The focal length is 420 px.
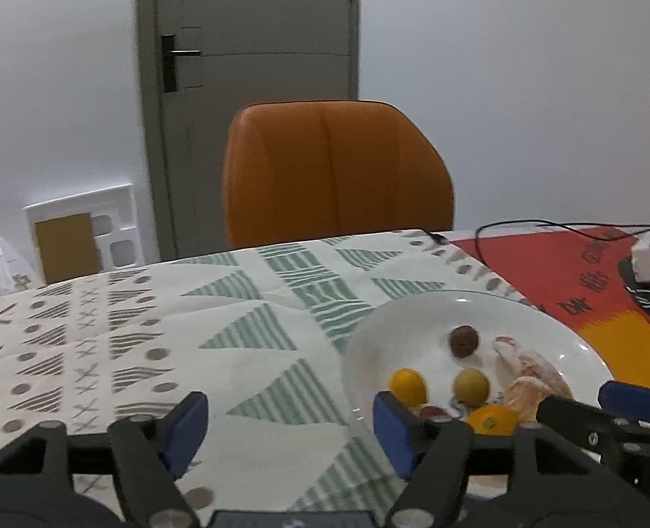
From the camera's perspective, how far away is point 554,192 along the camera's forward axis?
896 millimetres

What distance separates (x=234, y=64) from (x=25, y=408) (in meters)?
1.512

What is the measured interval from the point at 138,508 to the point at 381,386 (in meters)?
0.227

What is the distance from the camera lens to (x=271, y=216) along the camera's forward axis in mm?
677

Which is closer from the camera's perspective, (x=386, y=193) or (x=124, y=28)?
(x=386, y=193)

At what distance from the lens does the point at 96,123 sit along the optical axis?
4.375 ft

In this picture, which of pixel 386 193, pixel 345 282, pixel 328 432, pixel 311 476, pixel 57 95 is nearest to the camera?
pixel 311 476

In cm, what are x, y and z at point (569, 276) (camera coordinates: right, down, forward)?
(32.9, 1.0, 48.5)

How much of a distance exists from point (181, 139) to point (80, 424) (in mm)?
1455

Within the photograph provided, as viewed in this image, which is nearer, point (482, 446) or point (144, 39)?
point (482, 446)

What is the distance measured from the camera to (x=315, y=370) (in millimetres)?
303

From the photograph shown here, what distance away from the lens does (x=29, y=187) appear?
1302mm

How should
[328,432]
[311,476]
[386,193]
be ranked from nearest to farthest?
[311,476] < [328,432] < [386,193]

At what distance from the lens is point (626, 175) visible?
686 millimetres

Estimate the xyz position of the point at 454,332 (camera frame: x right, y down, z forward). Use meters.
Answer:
(0.104, 0.053, 0.316)

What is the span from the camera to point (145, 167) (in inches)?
58.26

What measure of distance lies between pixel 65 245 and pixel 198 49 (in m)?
0.925

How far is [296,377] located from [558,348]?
8.40 inches

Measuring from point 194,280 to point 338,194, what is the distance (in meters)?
0.443

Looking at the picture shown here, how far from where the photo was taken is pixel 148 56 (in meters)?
1.306

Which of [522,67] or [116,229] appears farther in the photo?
[116,229]

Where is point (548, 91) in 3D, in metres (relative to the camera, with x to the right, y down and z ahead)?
(0.545, -0.428, 0.833)

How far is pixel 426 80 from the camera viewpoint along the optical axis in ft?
4.156
